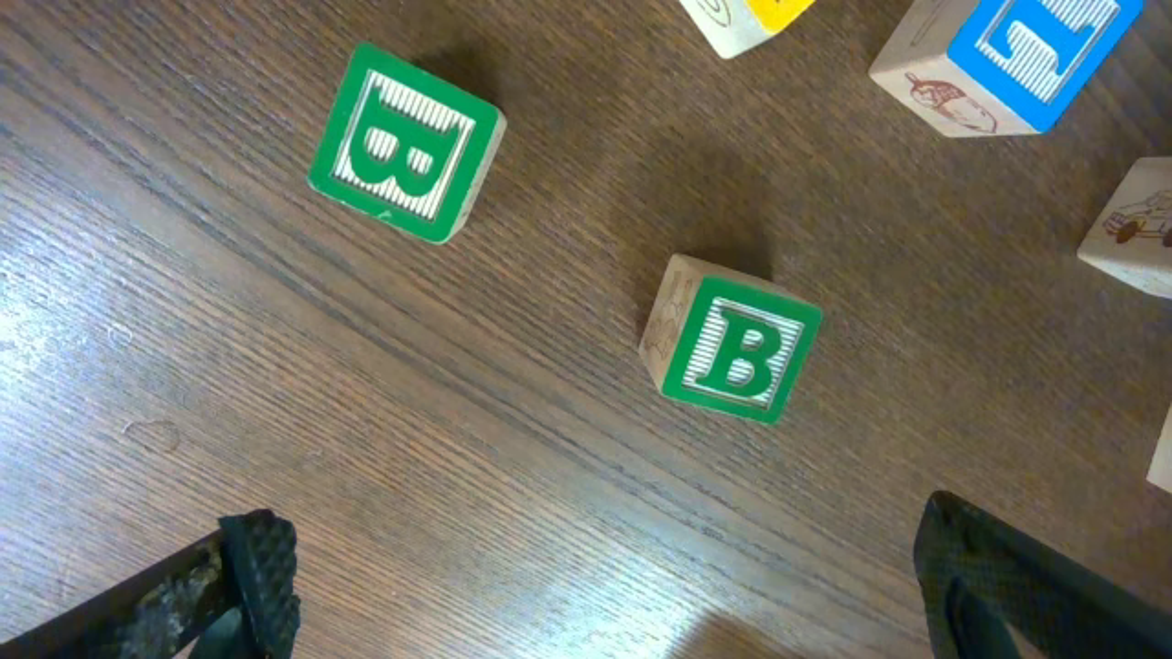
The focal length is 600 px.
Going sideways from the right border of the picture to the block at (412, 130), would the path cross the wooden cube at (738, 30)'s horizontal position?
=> Yes.
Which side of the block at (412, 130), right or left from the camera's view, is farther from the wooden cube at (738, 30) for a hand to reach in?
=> Left.
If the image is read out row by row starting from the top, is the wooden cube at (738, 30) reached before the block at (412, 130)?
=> Yes.
